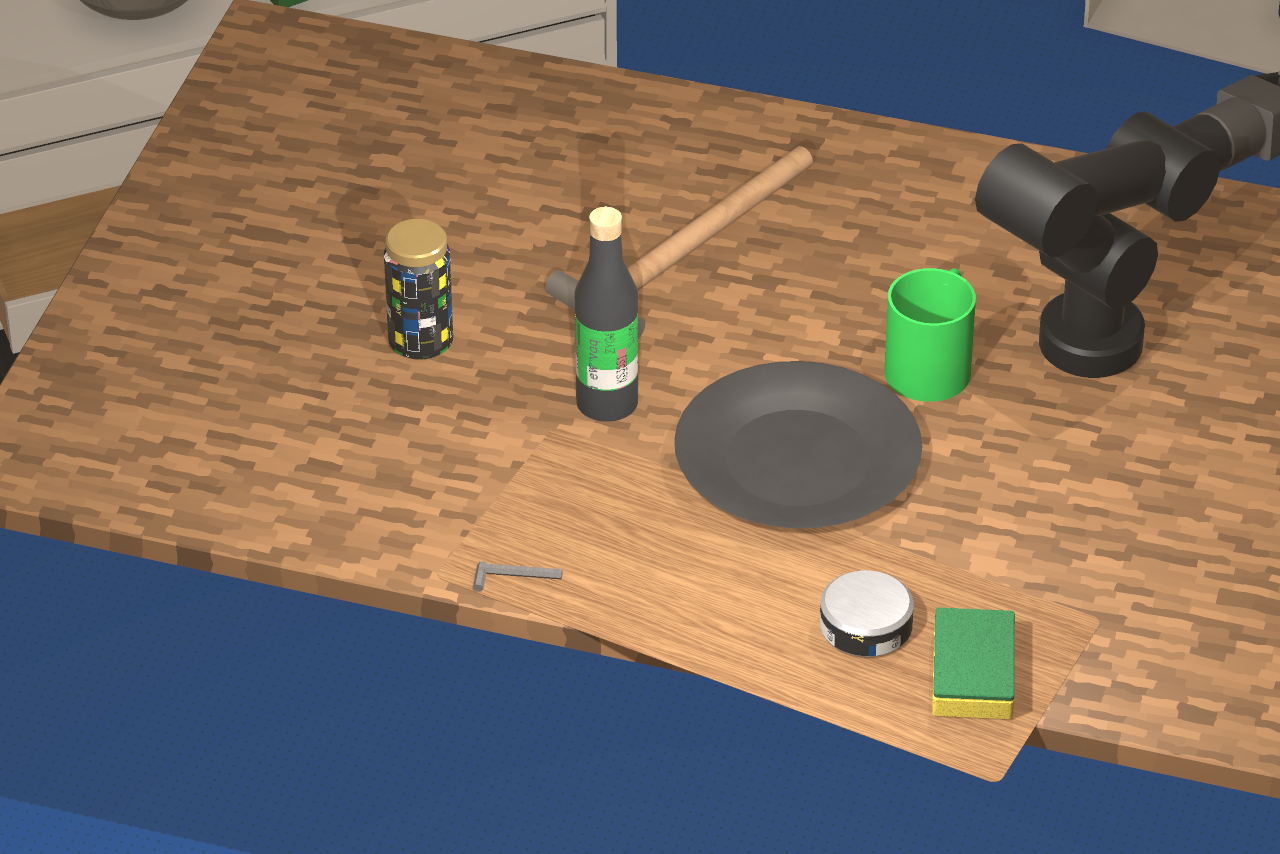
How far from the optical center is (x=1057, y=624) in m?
4.148

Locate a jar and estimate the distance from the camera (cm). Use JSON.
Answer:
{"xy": [418, 289], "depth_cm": 435.4}

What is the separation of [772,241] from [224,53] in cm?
65.2

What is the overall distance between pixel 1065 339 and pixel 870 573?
0.384m

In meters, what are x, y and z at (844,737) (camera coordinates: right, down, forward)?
(0.237, 0.360, 5.241)

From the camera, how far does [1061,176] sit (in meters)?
4.186

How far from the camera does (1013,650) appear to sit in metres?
4.080

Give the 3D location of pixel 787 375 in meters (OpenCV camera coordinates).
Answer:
(0.143, -0.050, 4.377)

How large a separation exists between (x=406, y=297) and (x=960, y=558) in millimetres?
599

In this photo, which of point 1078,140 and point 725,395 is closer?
point 725,395

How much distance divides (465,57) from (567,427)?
593 millimetres

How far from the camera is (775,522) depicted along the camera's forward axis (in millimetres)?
4219

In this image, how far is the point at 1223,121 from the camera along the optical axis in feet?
14.418

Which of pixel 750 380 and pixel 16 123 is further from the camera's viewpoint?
pixel 16 123

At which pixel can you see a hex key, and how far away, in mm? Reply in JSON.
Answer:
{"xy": [512, 571], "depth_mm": 4191}

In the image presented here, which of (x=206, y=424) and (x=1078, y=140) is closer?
(x=206, y=424)

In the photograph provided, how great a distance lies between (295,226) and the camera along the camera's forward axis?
457.3 cm

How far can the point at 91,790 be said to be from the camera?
5181mm

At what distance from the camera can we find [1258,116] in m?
4.417
